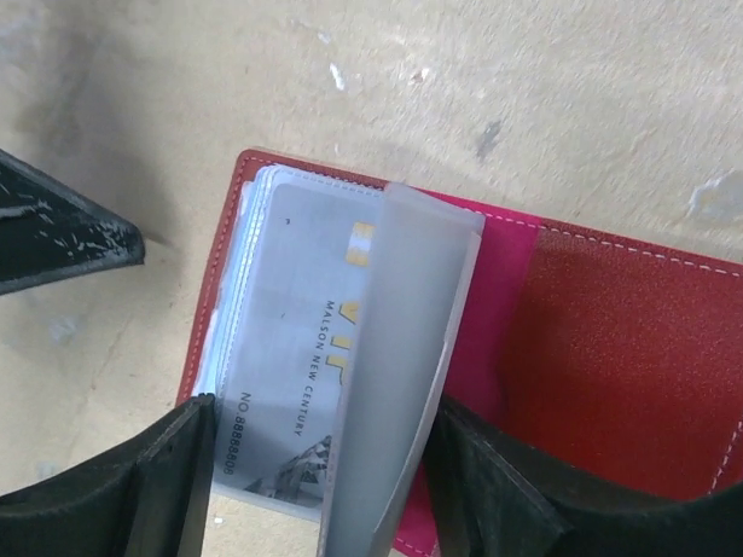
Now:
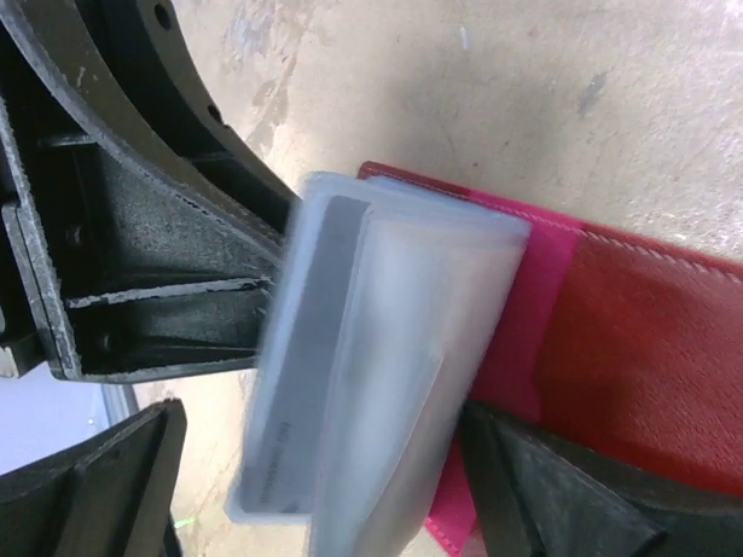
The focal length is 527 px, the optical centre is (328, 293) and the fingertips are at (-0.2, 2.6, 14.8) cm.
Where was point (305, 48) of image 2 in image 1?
[100, 68]
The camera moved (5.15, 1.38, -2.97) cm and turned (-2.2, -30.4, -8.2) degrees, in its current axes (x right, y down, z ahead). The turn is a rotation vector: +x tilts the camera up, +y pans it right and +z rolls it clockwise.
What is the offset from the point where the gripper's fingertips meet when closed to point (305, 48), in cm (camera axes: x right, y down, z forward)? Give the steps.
Match in image 1: (100, 68)
Lens distortion: small
Corrected for the turn = (100, 68) rotated by (2.2, 30.4, 8.2) degrees = (424, 49)
Shift in x = 424 - 305 = 119 px
Pixels from centre = 424 - 328 = 96 px
Depth = (focal length * move right - pixels from centre * move ahead) / shift = (527 * 5.15 - 96 * (-2.97)) / 119 = (2714.05 - (-285.12)) / 119 = 2999.17 / 119 = 25.2 cm
Right of the camera = (x - centre x) * depth / focal length = (305 - 328) * 25.2 / 527 = -1.1 cm
Down from the camera = (y - centre y) * depth / focal length = (48 - 293) * 25.2 / 527 = -11.7 cm
Offset = (right, down, depth) - fingertips = (-1.1, -11.7, 25.2) - (-0.2, 2.6, 14.8) = (-0.9, -14.3, 10.4) cm
Would the fingertips close on that exact spot? no
